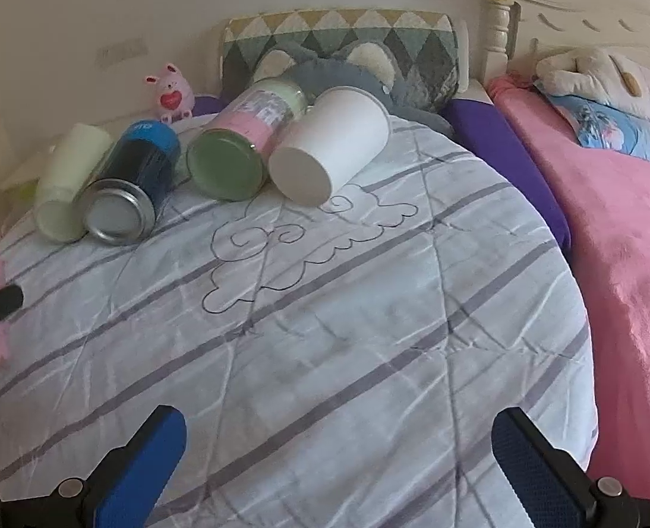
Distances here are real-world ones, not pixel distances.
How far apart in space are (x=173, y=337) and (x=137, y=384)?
3.5 cm

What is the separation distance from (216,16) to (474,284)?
49.97 inches

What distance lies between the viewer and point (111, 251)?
258mm

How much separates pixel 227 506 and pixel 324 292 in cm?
12.6

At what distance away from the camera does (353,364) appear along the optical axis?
17.3 cm

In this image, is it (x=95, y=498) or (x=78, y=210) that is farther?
(x=78, y=210)

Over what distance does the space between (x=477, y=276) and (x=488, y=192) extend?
104mm

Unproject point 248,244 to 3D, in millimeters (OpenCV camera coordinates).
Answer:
(-52, -14, 247)

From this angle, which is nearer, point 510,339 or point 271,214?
point 510,339

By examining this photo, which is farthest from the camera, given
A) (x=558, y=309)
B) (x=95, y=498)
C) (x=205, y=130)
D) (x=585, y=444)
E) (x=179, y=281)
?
(x=205, y=130)

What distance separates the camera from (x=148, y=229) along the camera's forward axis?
10.30 inches

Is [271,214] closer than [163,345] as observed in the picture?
No

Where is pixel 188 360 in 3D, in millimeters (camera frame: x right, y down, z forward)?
(-73, 50, 182)

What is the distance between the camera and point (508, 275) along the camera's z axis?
208mm

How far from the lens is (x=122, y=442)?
0.147 meters

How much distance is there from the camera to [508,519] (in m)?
0.110

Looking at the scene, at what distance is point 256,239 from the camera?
25.0 cm

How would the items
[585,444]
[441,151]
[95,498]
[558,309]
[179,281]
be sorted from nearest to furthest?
1. [95,498]
2. [585,444]
3. [558,309]
4. [179,281]
5. [441,151]

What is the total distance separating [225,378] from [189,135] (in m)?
0.313

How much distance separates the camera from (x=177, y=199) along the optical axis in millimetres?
300

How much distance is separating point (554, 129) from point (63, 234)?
0.986m

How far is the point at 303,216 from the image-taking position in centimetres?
26.5

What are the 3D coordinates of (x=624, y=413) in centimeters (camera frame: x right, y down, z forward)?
(36.7, 16.9, 30.8)
